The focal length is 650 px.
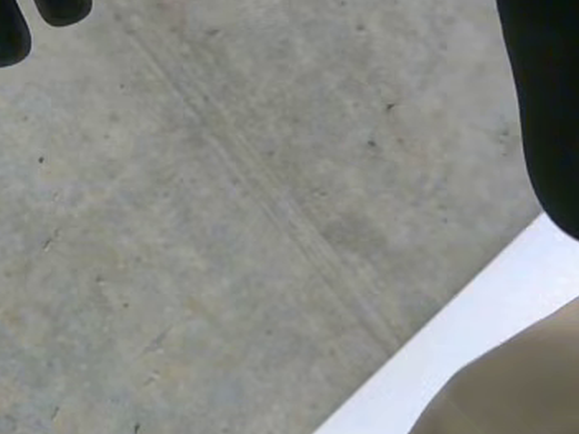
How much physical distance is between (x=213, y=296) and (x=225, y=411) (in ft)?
0.31

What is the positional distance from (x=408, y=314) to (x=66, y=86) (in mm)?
354

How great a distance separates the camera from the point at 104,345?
51.8 cm

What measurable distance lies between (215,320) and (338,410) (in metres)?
0.13

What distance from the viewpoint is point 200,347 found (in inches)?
21.20

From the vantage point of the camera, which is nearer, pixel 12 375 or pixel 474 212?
pixel 12 375

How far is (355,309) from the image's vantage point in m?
0.58

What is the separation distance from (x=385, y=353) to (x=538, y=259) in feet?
0.49

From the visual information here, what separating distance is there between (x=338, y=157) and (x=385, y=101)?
7.0 centimetres

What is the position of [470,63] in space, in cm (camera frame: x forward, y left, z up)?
(62.0, -17.2, 14.6)

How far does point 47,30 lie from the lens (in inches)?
20.42

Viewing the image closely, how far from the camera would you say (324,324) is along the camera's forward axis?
56.7 centimetres

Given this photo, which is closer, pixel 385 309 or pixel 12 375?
pixel 12 375

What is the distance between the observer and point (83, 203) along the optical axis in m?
0.52

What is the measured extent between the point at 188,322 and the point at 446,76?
1.071ft

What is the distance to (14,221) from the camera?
19.86 inches

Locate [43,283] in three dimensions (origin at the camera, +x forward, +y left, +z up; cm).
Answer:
(50.8, 19.6, -5.3)

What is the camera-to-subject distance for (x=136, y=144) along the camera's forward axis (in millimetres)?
534

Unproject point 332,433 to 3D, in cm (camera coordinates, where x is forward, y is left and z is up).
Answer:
(53.0, -3.3, -17.0)

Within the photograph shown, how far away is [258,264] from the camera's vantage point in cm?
55.5
